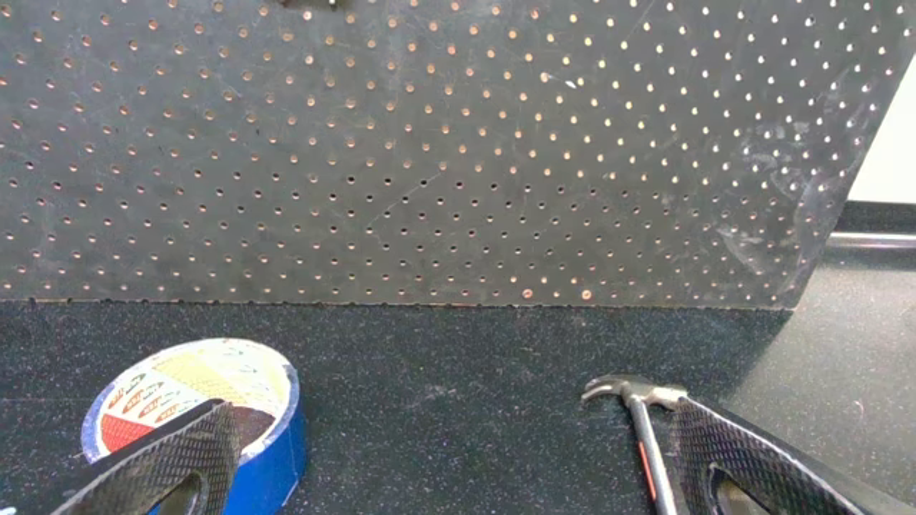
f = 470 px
If the robot pushed the tape roll at column 226, row 369 sideways toward the hammer at column 640, row 394, would it push to the left or right, as seen by the camera?
right
If someone said the camera shows the tape roll at column 226, row 369 on the gripper's right, would you agree or disagree?
disagree
